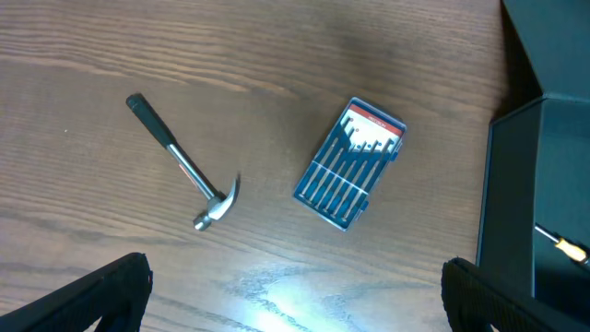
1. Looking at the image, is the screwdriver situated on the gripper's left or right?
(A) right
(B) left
(A)
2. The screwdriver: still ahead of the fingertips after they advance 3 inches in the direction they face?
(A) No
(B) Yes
(B)
